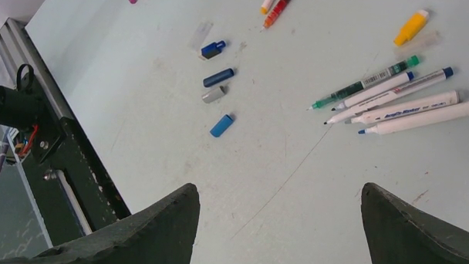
Prompt: Gripper's trailing side when heading for the yellow cap at (417, 22), camera view: right or left?
Response: left

Prompt: Suppose someone nudged the yellow cap at (417, 22) closer to the gripper. In the camera's view, would it shift left or right?
Response: left

